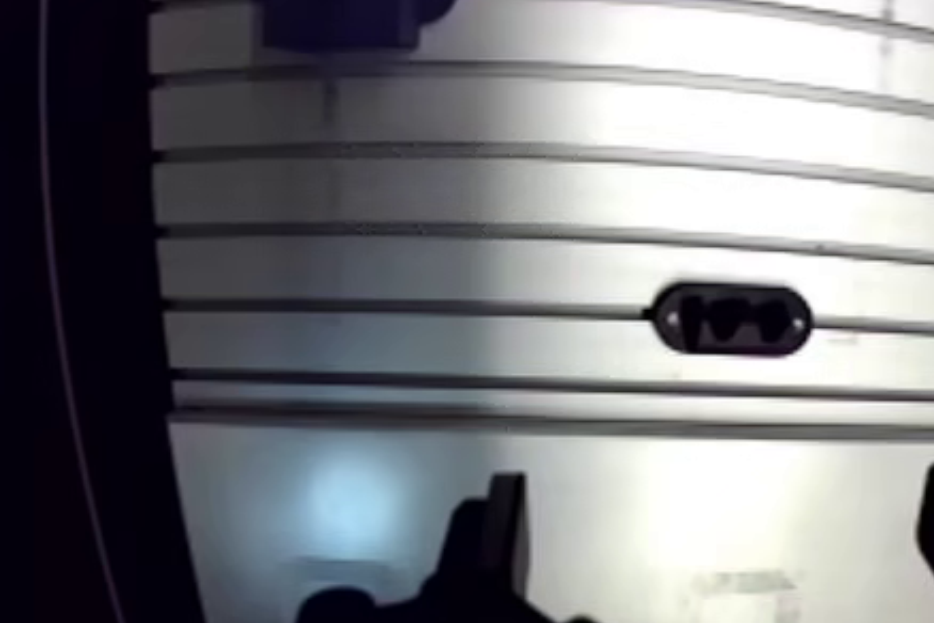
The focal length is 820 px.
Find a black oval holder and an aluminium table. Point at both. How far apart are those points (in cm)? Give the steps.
Black oval holder: pixel (734, 318), depth ≈ 50.2 cm
Aluminium table: pixel (536, 197), depth ≈ 48.8 cm
Difference in the image plane ≈ 14.2 cm
Depth difference = 50.2 - 48.8 = 1.4 cm
Total distance = sqrt(difference in the image plane^2 + depth difference^2) = sqrt(14.2^2 + 1.4^2) = 14.3 cm
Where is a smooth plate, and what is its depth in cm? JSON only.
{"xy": [602, 498], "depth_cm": 55.6}
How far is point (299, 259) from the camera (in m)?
0.494
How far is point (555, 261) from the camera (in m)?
0.504
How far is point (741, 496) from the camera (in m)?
0.562
